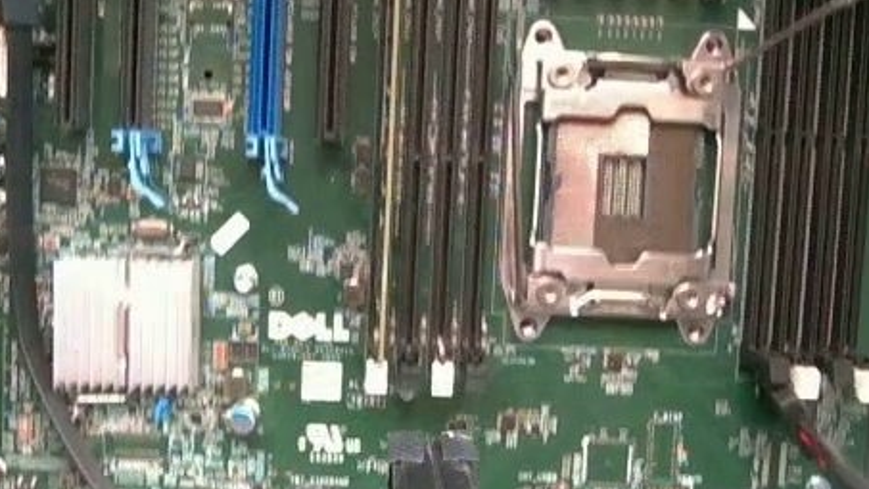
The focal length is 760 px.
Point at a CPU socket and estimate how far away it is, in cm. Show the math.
Pixel: (620, 160)
Edges: (615, 316), (624, 54)
Size in the image = √((624 - 615)² + (316 - 54)²) = 262 px
True size ≈ 8.5 cm
Distance = focal length · true size / size in the image = 760 · 8.5 / 262 = 24.7 cm
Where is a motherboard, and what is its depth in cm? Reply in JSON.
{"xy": [422, 150], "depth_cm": 24.3}
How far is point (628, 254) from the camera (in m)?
0.245
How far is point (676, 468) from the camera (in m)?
0.254
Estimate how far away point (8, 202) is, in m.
0.235
